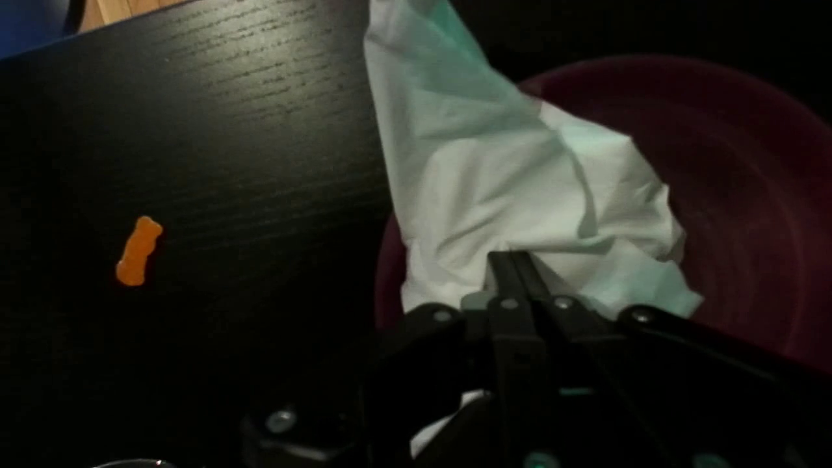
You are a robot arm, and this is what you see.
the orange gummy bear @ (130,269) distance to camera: 8.7 inches
